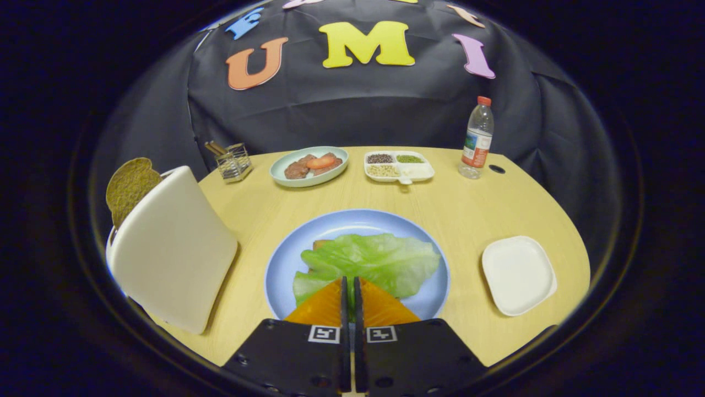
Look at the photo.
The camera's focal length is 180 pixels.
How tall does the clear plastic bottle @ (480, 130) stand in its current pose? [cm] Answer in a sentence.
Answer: It stands 22.8 cm high.
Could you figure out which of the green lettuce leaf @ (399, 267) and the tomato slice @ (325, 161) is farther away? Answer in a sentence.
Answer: The tomato slice sits farther back.
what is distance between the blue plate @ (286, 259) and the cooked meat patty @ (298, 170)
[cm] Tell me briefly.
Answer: ~29.1 cm
